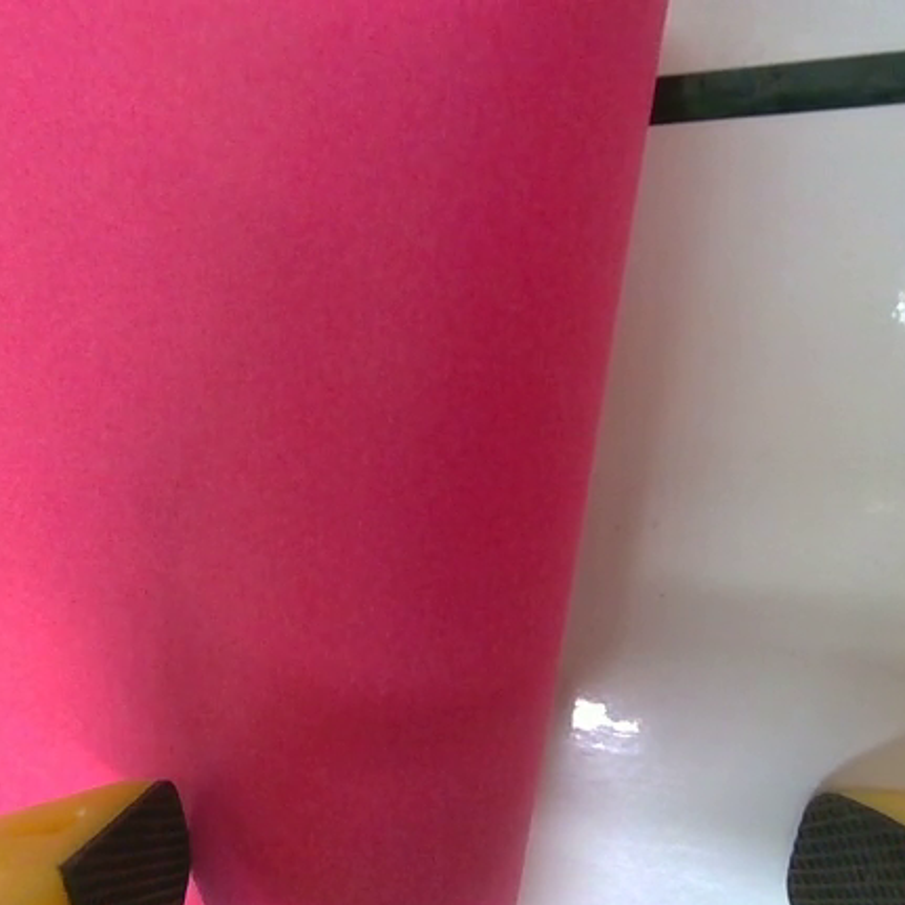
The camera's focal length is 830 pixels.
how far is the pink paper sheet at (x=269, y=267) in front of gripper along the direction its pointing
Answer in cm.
0.9 cm
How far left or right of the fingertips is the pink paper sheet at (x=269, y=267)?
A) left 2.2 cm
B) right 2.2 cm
A) left 2.2 cm
